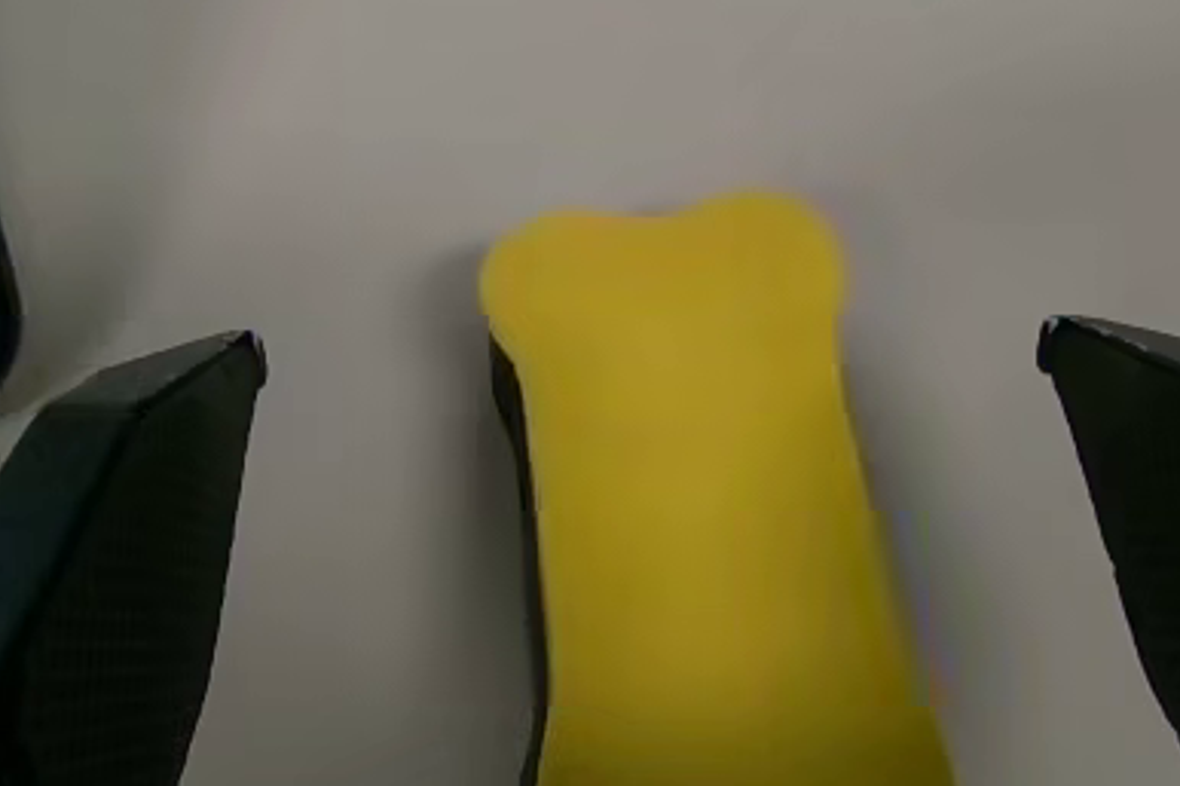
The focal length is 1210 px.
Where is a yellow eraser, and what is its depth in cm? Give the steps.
Location: (738, 741)
Opposite edges: (536, 581), (883, 546)
Size in pixels = √((883 - 536)² + (581 - 546)²) = 349 px
Real size ≈ 3.3 cm
Distance from the camera = focal length · real size / size in pixels = 1210 · 3.3 / 349 = 11.4 cm
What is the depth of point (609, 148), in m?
0.14
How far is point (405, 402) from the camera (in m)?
0.13
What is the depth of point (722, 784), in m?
0.10
